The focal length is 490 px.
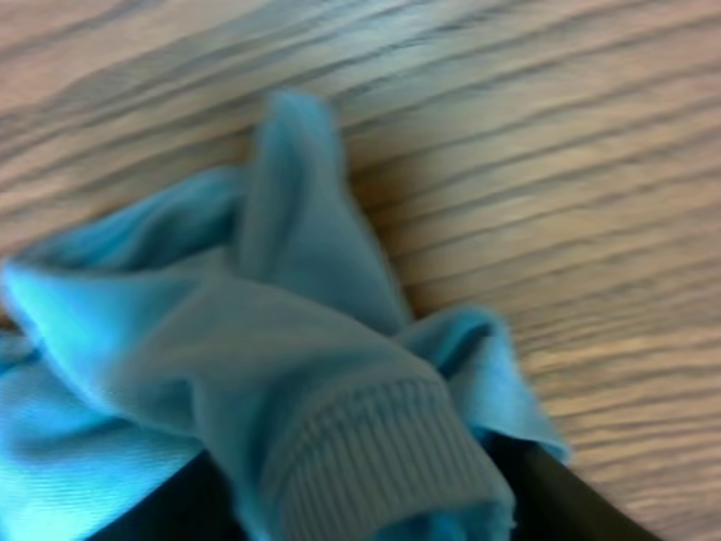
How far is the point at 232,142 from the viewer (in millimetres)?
126

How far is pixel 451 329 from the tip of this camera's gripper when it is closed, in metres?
0.045

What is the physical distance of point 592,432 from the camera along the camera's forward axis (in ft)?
0.508

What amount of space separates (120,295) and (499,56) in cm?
11.0

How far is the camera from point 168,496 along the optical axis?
0.210ft

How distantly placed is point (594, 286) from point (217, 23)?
4.90 inches

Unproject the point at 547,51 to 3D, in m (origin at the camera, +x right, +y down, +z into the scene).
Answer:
(0.048, -0.056, 0.123)

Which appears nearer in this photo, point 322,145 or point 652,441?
point 322,145

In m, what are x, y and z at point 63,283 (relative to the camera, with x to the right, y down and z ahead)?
(-0.070, 0.003, 0.117)

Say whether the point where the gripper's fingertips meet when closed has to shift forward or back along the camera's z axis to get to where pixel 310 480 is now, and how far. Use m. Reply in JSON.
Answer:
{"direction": "back", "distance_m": 0.028}

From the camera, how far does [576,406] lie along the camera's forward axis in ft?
0.499

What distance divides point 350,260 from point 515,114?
5.9 cm

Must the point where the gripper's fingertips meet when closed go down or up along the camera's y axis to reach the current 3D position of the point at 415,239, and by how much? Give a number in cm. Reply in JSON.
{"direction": "up", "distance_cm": 4.3}

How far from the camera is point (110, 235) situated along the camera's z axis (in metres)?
0.125

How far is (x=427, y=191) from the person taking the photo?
132 mm

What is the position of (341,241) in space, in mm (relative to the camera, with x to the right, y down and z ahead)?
(-4, -7, 115)

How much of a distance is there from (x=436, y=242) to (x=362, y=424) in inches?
3.04

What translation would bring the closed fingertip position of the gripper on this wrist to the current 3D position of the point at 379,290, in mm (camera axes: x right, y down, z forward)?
(2, -30, 24)

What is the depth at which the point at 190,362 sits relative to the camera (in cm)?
9.3

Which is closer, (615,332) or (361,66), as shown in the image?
(361,66)

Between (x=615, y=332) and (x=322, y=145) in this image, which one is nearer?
(x=322, y=145)

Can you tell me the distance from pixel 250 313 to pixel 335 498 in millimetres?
45

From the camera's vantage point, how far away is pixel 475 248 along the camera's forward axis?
0.137 metres

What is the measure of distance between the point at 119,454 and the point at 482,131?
0.402 feet

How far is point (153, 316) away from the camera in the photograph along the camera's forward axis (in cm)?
11.0
